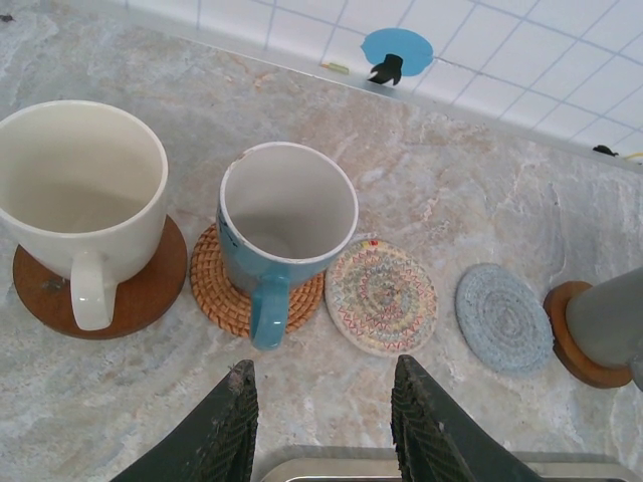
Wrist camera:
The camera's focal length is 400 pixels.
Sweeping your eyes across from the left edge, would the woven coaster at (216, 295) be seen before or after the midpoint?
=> before
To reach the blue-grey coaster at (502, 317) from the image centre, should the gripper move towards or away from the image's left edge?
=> away from
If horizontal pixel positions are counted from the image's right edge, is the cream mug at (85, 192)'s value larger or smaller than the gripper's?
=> larger
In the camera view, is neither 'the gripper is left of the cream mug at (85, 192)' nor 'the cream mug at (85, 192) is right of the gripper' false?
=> no
